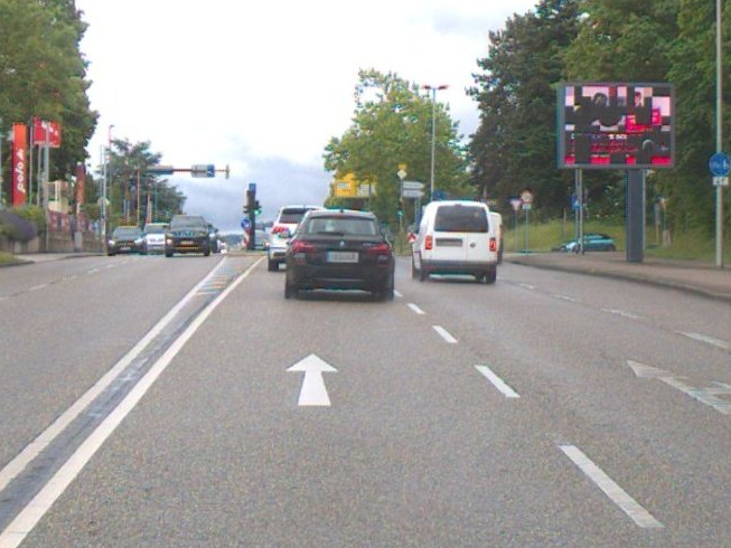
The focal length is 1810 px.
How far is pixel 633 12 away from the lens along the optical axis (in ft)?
223

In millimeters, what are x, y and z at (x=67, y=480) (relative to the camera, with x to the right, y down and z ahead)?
(-1673, 1102, 10188)

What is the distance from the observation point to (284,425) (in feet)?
42.0

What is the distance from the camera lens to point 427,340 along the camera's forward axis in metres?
20.6

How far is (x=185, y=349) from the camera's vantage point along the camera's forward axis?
19074mm

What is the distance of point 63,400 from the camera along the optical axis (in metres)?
14.1

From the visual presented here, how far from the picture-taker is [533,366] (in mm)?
17893

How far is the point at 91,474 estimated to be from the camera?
10.3 metres

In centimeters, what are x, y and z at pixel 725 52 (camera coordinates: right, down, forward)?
(1135, -667, 5670)

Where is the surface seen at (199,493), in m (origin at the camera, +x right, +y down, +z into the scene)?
(-0.90, 1.13, 9.84)

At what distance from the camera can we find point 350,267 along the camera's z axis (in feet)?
96.0

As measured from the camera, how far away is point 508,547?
8.50m
